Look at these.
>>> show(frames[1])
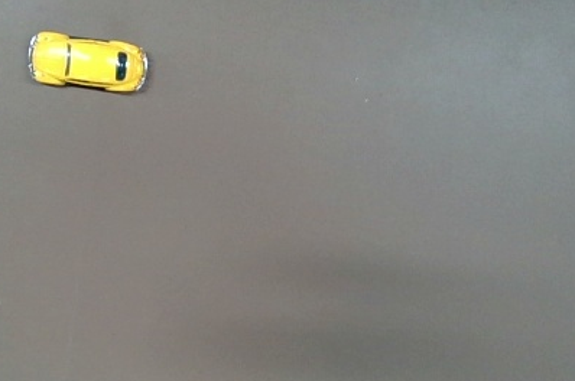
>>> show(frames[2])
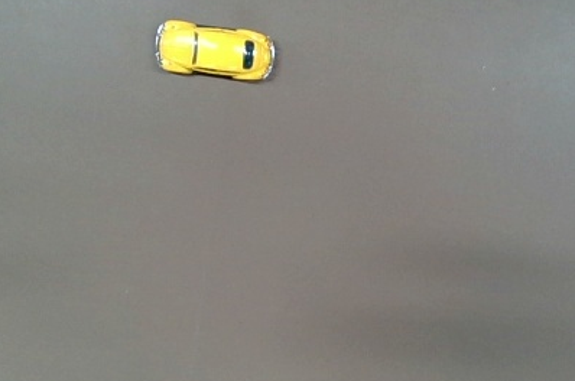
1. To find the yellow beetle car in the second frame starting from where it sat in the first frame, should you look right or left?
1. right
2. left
1. right
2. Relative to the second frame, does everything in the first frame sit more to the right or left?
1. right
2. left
2. left
